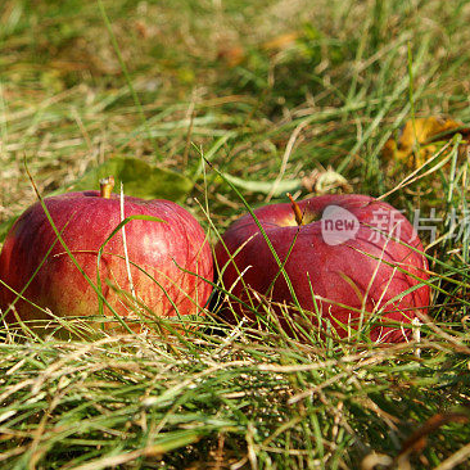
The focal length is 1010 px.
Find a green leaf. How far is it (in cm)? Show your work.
Pixel: (139, 179)
Edges: (84, 175), (191, 186)
Size in the image = √((191 - 84)² + (186 - 175)²) = 108 px
Real size ≈ 4.5 cm
Distance = focal length · real size / size in the image = 1010 · 4.5 / 108 = 42.1 cm
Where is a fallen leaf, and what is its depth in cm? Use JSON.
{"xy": [426, 140], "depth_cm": 44.4}
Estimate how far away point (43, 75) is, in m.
0.60
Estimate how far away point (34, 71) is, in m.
0.61
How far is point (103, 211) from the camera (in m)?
0.36
